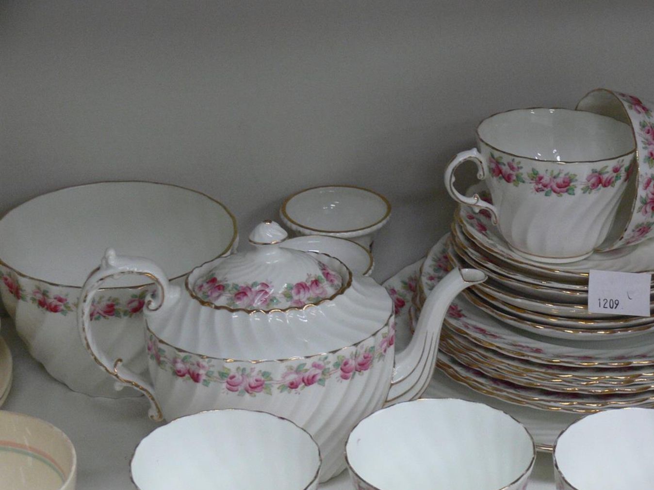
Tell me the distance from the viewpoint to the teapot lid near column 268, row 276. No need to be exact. 73 centimetres
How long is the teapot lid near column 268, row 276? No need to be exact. 8 centimetres
